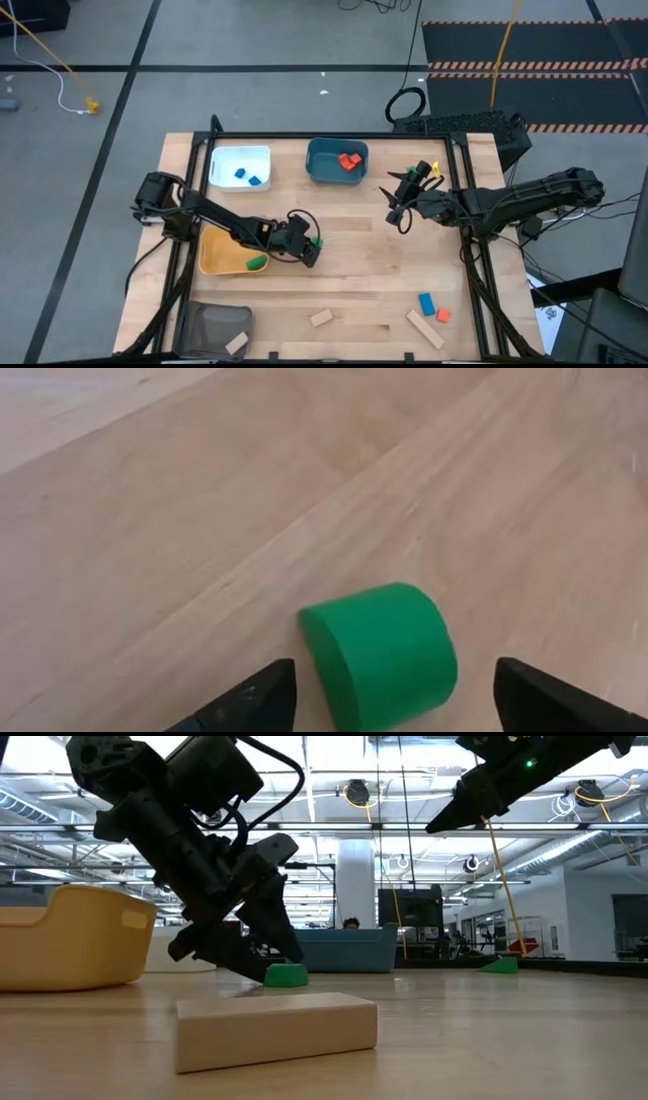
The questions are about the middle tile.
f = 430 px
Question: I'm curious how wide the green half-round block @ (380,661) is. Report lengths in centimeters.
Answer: Just about 3.4 cm.

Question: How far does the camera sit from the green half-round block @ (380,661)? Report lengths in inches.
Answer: Its depth is about 3.9 in.

